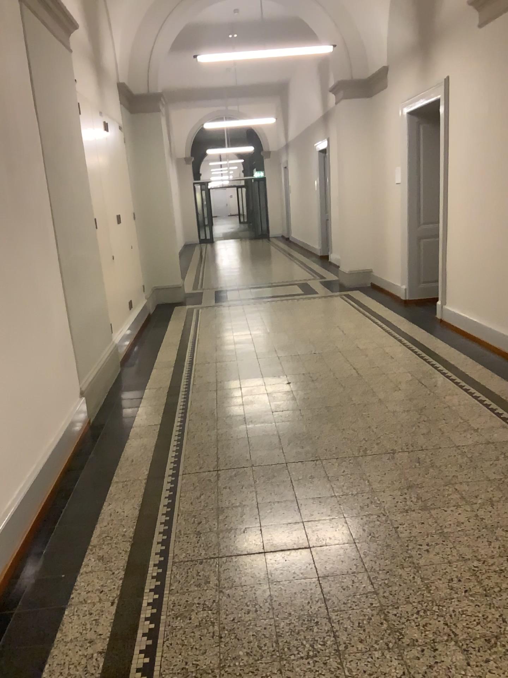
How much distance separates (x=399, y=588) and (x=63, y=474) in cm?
196

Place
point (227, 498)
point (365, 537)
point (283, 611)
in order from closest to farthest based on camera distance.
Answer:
point (283, 611)
point (365, 537)
point (227, 498)

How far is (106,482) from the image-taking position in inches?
124

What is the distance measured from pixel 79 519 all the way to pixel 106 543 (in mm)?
277

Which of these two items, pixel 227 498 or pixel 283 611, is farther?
pixel 227 498

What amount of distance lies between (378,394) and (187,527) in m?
1.98

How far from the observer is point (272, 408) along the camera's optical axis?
13.2 feet

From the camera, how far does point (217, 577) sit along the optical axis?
229 centimetres

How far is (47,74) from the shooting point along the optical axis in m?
3.88

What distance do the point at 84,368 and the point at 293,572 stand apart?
252 cm

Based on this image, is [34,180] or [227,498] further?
[34,180]

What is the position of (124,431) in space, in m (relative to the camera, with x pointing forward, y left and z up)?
(3.81, 0.87, -0.68)

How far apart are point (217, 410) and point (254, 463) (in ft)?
2.89

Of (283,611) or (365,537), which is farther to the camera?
(365,537)

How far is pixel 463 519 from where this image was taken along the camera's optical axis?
255 centimetres

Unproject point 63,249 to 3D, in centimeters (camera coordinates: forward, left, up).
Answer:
(388, 130, 57)

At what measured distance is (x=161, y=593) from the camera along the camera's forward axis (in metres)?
2.22

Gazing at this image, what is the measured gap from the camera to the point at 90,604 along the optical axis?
7.22 feet

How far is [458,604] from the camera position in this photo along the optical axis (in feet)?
6.75

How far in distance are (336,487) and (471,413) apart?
1.28 meters

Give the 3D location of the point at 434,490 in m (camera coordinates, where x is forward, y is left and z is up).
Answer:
(2.81, -0.90, -0.79)

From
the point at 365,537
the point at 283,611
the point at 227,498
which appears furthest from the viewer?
the point at 227,498

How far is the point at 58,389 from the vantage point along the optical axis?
343cm
